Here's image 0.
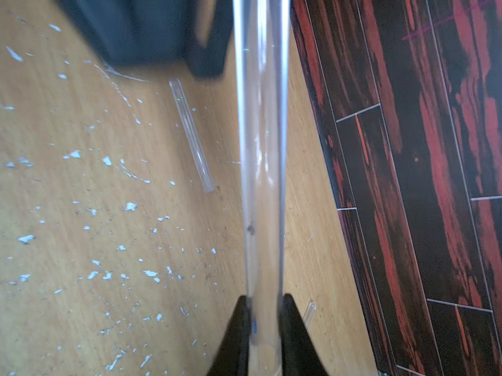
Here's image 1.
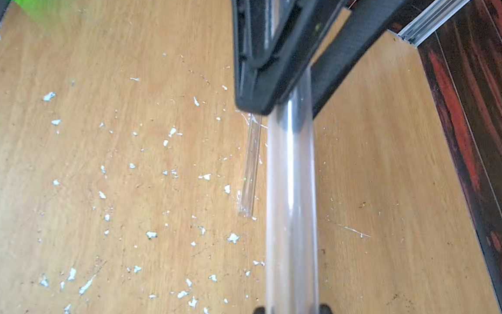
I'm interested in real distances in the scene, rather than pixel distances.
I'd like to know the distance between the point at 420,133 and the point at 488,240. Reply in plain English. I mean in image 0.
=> Looks like 23 centimeters.
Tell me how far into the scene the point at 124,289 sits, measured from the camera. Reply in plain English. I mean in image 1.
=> 26 centimeters from the camera.
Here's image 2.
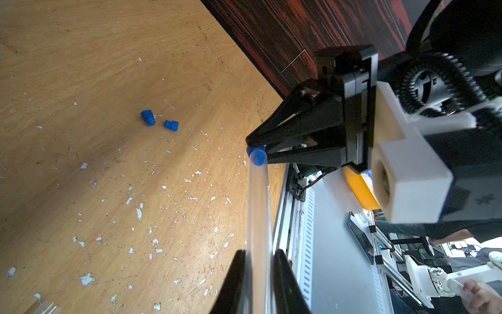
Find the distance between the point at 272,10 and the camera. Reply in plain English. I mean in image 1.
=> Its depth is about 11 centimeters.
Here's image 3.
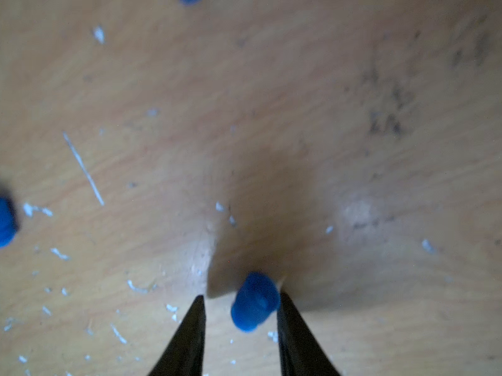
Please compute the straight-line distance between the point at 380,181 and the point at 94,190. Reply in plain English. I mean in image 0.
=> Estimated: 55 centimeters.
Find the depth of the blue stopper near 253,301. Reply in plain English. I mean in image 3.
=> Roughly 8 centimeters from the viewpoint.
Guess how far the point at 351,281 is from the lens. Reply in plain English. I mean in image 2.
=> 50 centimeters.
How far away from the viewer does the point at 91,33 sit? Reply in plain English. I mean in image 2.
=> Depth: 28 centimeters.
